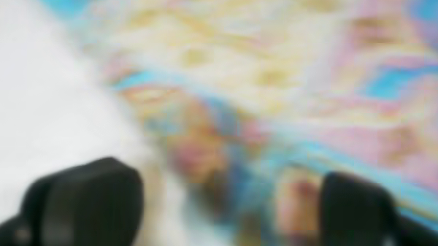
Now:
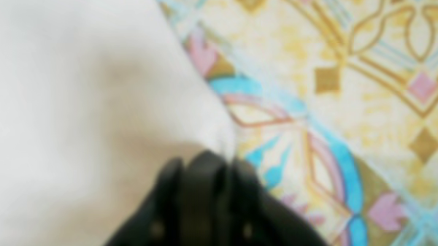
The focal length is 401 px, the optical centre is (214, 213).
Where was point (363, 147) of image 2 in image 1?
[229, 91]
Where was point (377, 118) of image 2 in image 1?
[232, 66]
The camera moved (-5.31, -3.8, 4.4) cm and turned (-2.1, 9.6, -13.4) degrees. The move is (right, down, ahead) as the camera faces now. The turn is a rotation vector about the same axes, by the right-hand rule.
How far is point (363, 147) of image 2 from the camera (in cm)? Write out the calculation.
Match in image 1: (229, 91)
Lens distortion: small
With the camera's turn undone = (229, 91) rotated by (2.1, -9.6, 13.4) degrees = (192, 74)
Disparity in x = 192 − 363 = -171 px
Pixels from centre = 192 − 214 = -22 px
Depth = (focal length × move right − pixels from centre × move ahead) ÷ disparity = (401 × (-5.31) − (-22) × 4.4) ÷ (-171) = (-2129.31 − (-96.8)) ÷ (-171) = -2032.51 ÷ (-171) = 11.9 cm
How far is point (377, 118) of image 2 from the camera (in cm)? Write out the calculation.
Match in image 1: (232, 66)
Lens distortion: small
With the camera's turn undone = (232, 66) rotated by (2.1, -9.6, 13.4) degrees = (201, 50)
Disparity in x = 201 − 377 = -176 px
Pixels from centre = 201 − 214 = -13 px
Depth = (focal length × move right − pixels from centre × move ahead) ÷ disparity = (401 × (-5.31) − (-13) × 4.4) ÷ (-176) = (-2129.31 − (-57.2)) ÷ (-176) = -2072.11 ÷ (-176) = 11.8 cm
